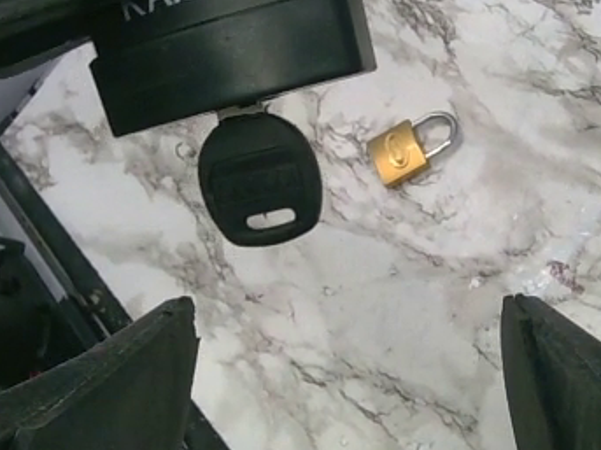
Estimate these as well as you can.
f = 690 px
Comparing the surface at (88,126) and the surface at (149,65), the more distant object is the surface at (88,126).
The distance from the camera to the surface at (244,442) is 42.8cm.
Looking through the camera, the surface at (104,209) is about 57.7cm away.
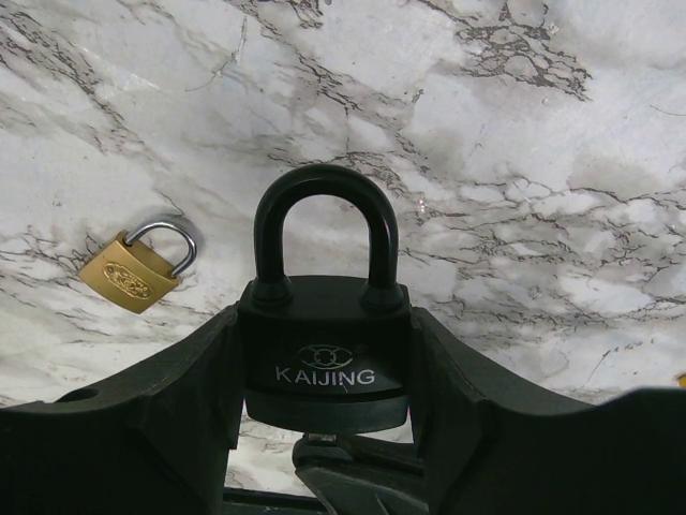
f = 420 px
Comparing the surface at (460,483) and the surface at (14,196), the more distant object is the surface at (14,196).
The distance from the camera to the surface at (506,68) is 17.6cm.
Looking through the camera, the surface at (470,446) is about 6.9cm away.
